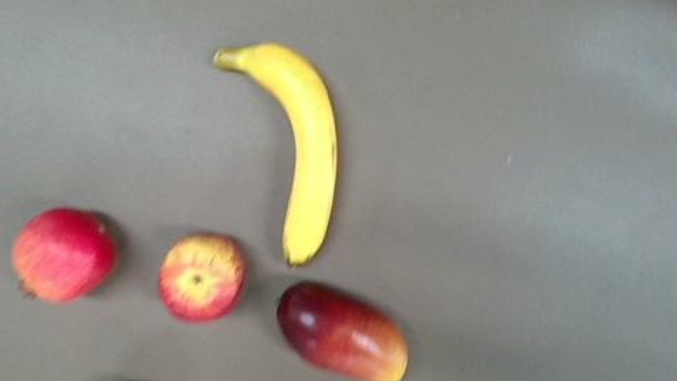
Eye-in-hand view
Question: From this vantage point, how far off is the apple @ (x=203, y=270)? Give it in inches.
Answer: 17.2 in.

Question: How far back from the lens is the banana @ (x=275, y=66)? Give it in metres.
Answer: 0.438 m.

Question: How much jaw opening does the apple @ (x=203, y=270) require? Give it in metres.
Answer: 0.068 m.

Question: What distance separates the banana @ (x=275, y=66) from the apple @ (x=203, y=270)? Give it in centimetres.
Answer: 17.2 cm.

